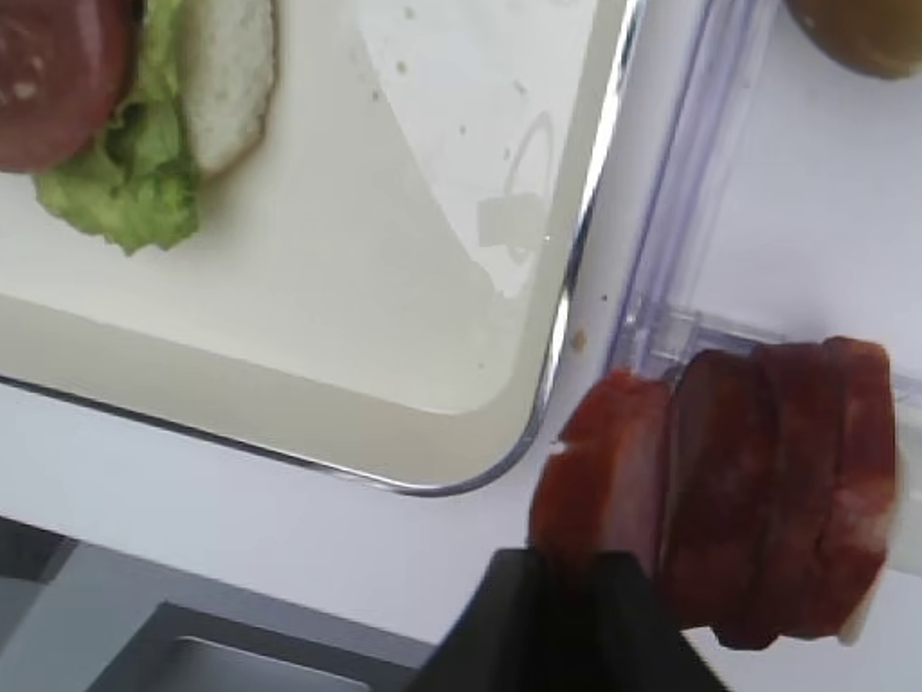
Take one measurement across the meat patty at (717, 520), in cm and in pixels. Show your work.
Physical size ≈ 5.4 cm
Edge pixels: (710, 624), (729, 354)
Size in pixels = √((729 - 710)² + (624 - 354)²) = 271 px
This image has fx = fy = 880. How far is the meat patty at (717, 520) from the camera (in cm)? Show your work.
Distance = focal length · physical size / size in pixels = 880 · 5.4 / 271 = 17.5 cm
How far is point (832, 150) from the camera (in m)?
0.189
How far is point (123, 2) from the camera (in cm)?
17.0
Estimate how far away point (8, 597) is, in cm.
47.0
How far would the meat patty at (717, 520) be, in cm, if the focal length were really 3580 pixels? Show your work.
Distance = focal length · physical size / size in pixels = 3580 · 5.4 / 271 = 71.3 cm
